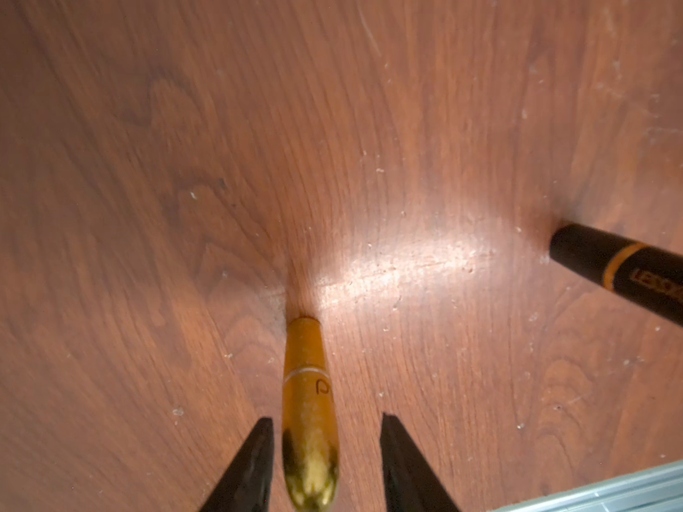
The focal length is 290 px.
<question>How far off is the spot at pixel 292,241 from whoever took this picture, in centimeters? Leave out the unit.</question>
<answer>12.5</answer>
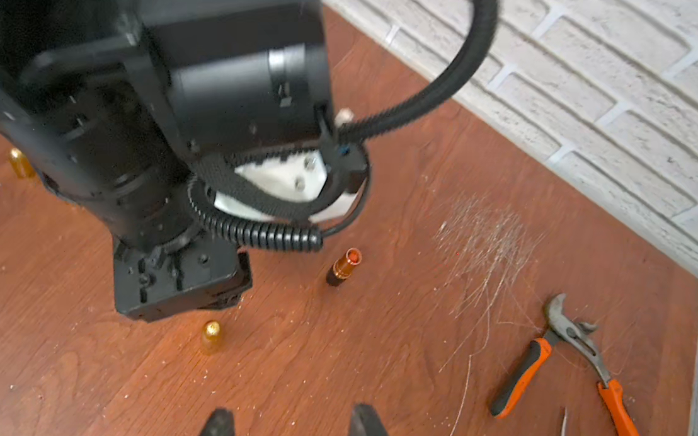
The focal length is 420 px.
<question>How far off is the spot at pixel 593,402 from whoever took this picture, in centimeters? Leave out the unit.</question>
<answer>52.8</answer>
